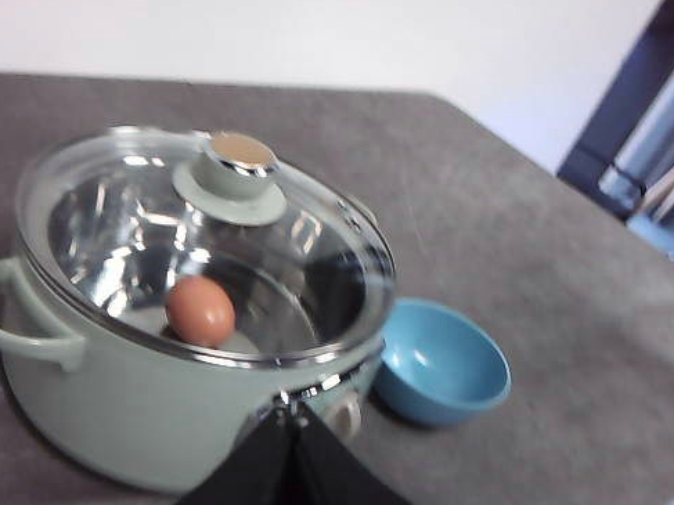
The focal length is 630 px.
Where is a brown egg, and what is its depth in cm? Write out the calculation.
Position in the image: (199, 310)
Edges: (166, 311), (235, 311)
Size in the image = 235 - 166 = 69 px
Physical size ≈ 4.6 cm
Distance from the camera = focal length × physical size / size in the image = 630 × 4.6 / 69 = 42.0 cm
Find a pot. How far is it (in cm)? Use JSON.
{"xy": [158, 379], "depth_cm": 31.4}
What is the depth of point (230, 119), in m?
0.845
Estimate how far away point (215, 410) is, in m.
0.327
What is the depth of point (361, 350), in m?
0.369
